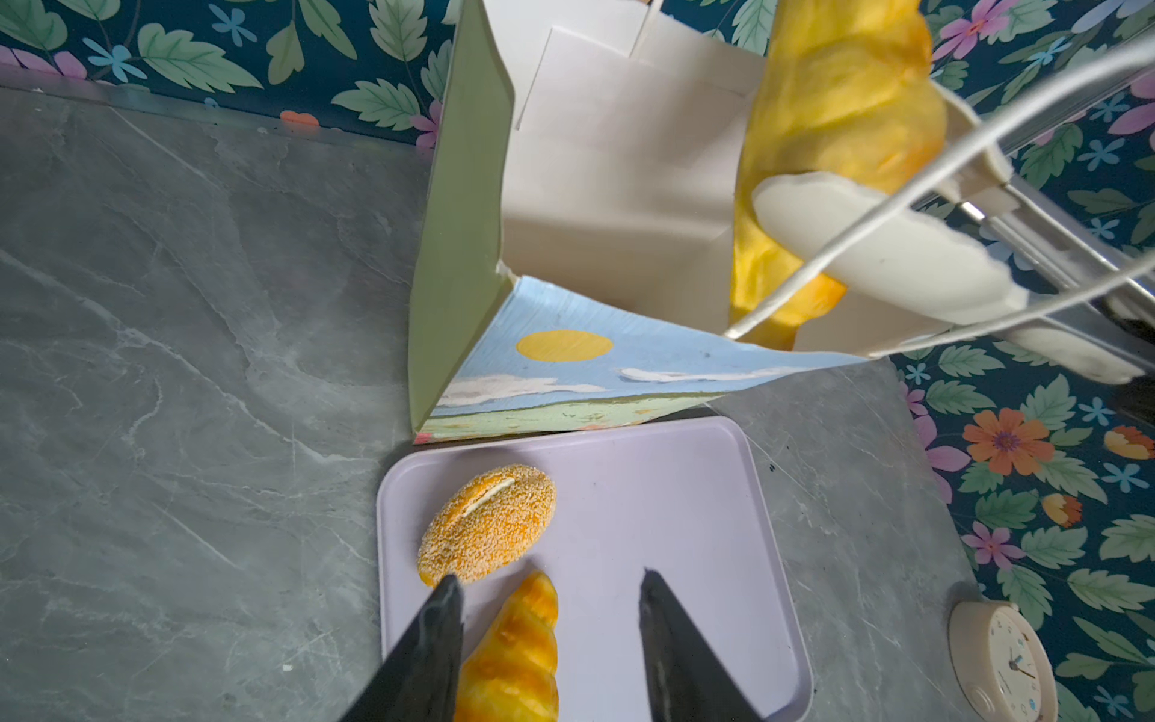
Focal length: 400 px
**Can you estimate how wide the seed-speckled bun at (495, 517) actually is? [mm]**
It's about 60 millimetres across.

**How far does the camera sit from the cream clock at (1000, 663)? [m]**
It's 0.471 metres away.

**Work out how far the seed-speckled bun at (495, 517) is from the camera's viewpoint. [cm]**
Estimated at 28.3 centimetres.

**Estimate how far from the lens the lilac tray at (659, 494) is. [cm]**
I'd say 39.8 centimetres.

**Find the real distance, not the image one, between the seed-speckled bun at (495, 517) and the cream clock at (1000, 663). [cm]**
63.6 centimetres

